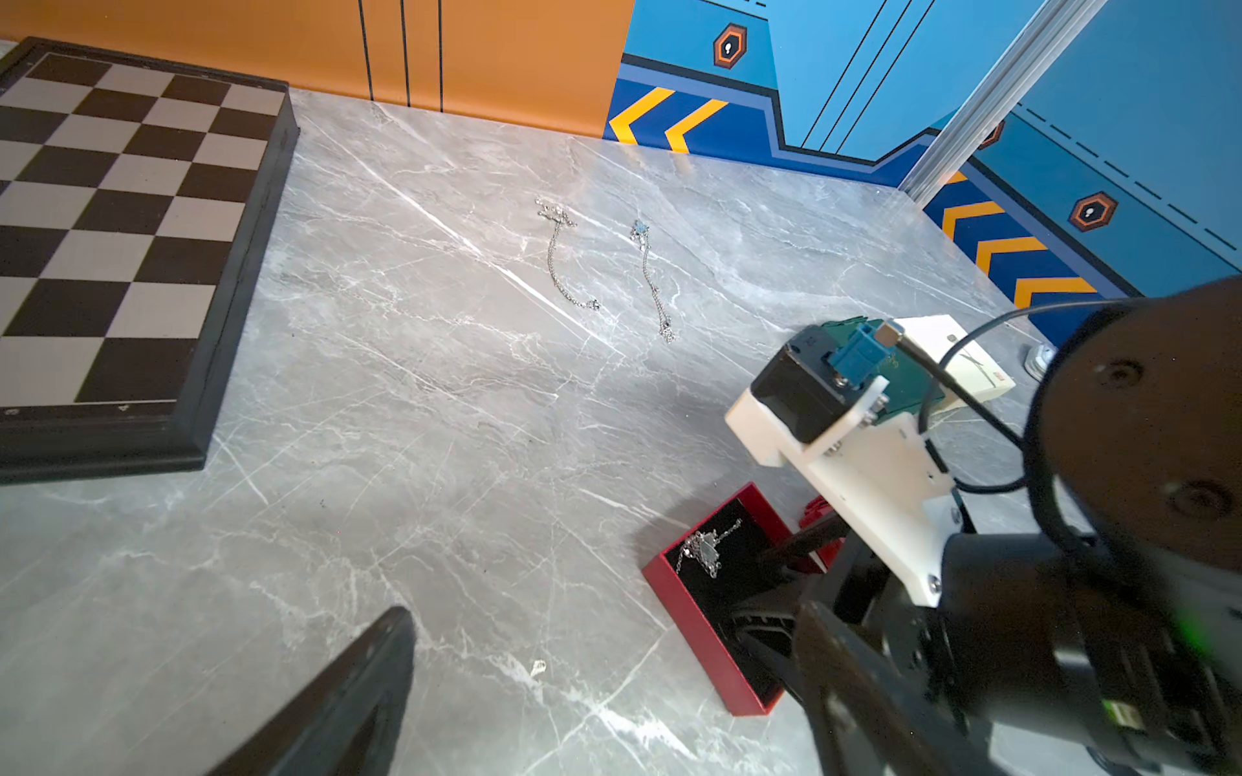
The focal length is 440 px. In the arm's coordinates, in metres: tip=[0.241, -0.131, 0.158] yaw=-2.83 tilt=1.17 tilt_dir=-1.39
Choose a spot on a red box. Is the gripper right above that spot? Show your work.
Red box: pixel (748, 688)
Going straight down, the gripper lands at: (516, 697)
Error right in the image ≈ 0.108 m
Error up in the image ≈ 0.003 m
Image right, in the arm's axes = (cos(yaw), sin(yaw)) = (cos(-2.83), sin(-2.83)) = (-0.952, -0.307)
Image up, in the arm's axes = (-sin(yaw), cos(yaw)) = (0.307, -0.952)
Move = error right × image right + error up × image up = 0.108 × (-0.952, -0.307) + 0.003 × (0.307, -0.952) = (-0.102, -0.036) m
Target = tip + move = (0.241, -0.131) + (-0.102, -0.036) = (0.139, -0.167) m
Length of the move = √((-0.102)² + (-0.036)²) = 0.108 m
Lined up (within 0.02 m)? 0.108 ≥ 0.02, so no
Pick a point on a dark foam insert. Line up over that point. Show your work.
Dark foam insert: pixel (739, 583)
Going straight down, the gripper lands at: (516, 697)
Error right in the image ≈ 0.117 m
Error up in the image ≈ 0.050 m
Image right, in the arm's axes = (cos(yaw), sin(yaw)) = (cos(-2.83), sin(-2.83)) = (-0.952, -0.307)
Image up, in the arm's axes = (-sin(yaw), cos(yaw)) = (0.307, -0.952)
Move = error right × image right + error up × image up = 0.117 × (-0.952, -0.307) + 0.050 × (0.307, -0.952) = (-0.096, -0.084) m
Target = tip + move = (0.241, -0.131) + (-0.096, -0.084) = (0.145, -0.215) m
Length of the move = √((-0.096)² + (-0.084)²) = 0.128 m
Lined up before moving (within 0.02 m)? 0.128 ≥ 0.02, so no
